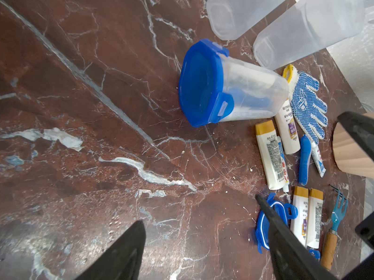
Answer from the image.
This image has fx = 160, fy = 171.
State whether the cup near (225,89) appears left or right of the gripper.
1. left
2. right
2. right
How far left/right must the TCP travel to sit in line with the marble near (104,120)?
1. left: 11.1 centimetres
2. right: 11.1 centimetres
1. left: 11.1 centimetres
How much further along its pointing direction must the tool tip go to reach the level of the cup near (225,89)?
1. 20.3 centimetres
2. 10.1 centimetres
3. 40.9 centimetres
2. 10.1 centimetres
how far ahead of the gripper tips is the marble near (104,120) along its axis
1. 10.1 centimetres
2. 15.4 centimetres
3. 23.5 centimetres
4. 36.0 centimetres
1. 10.1 centimetres
